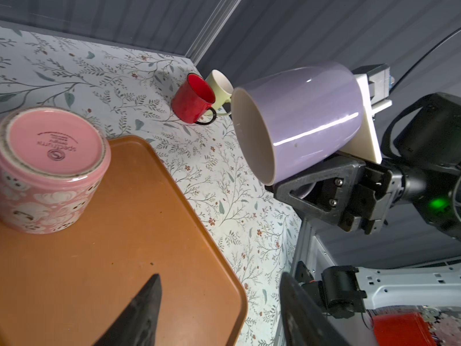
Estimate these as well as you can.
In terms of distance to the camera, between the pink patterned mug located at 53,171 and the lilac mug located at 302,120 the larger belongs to the pink patterned mug.
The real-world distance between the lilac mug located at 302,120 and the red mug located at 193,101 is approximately 375 mm.
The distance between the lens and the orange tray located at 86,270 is 240 mm.
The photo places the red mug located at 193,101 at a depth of 471 mm.
